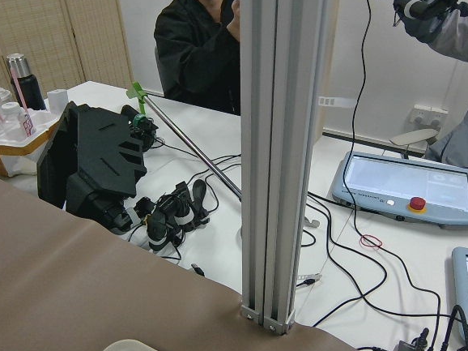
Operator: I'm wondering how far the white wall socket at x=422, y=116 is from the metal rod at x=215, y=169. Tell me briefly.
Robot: Estimated: 165.9 cm.
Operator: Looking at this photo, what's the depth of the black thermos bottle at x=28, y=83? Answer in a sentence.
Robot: It's 108.0 cm away.
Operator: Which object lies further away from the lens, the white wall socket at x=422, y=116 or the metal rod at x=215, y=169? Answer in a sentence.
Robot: That's the white wall socket.
